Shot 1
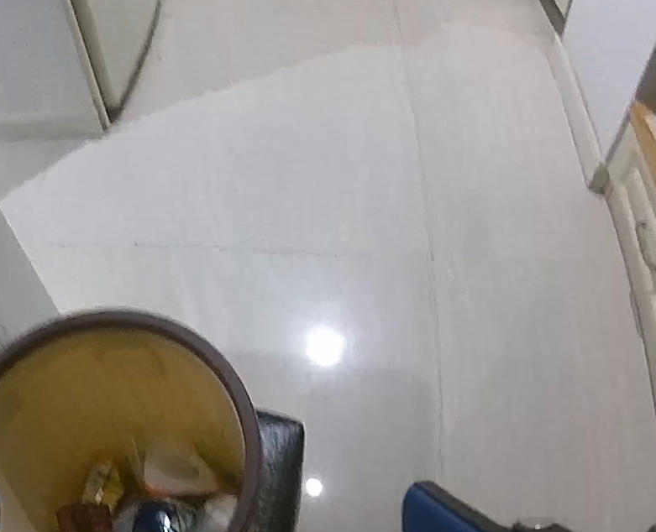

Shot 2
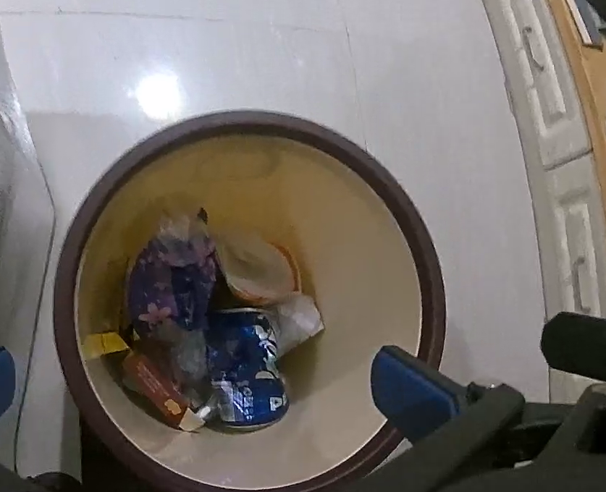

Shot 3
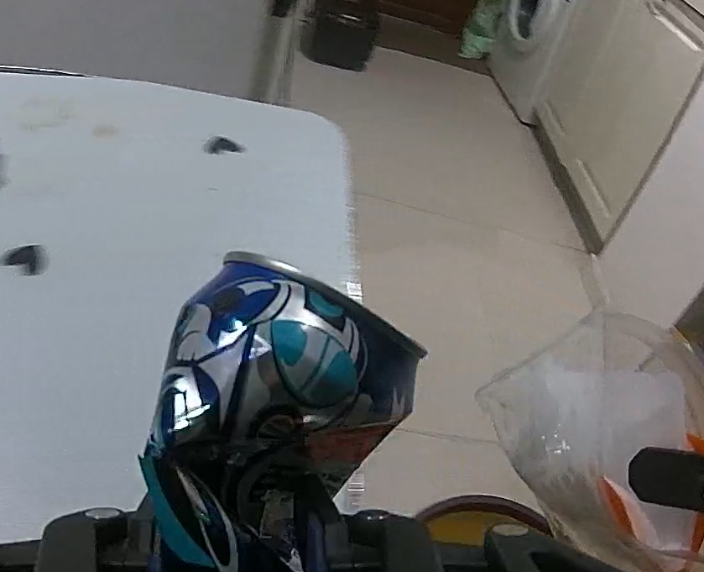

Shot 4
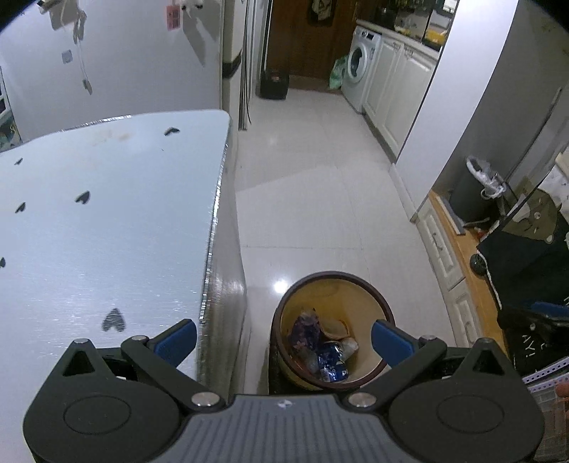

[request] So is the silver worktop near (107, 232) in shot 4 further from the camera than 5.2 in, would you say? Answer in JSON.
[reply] {"value": true}
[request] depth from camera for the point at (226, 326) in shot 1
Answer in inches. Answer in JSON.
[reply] {"value_in": 41.2}
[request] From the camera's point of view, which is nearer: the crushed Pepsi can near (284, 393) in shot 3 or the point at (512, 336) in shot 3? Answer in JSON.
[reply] {"value": "crushed Pepsi can near (284, 393) in shot 3"}
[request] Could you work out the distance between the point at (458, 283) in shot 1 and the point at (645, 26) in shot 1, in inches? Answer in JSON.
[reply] {"value_in": 24.0}
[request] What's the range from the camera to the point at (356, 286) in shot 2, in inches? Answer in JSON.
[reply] {"value_in": 17.4}
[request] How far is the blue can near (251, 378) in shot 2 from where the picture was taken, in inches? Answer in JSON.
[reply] {"value_in": 17.9}
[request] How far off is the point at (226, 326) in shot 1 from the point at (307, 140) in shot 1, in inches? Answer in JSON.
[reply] {"value_in": 18.3}
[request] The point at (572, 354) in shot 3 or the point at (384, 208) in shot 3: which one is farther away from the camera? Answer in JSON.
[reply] {"value": "point at (384, 208) in shot 3"}
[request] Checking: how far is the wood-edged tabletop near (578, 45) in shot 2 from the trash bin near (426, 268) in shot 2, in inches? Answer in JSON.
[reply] {"value_in": 32.6}
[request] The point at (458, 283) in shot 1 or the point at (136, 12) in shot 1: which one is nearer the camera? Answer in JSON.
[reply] {"value": "point at (458, 283) in shot 1"}
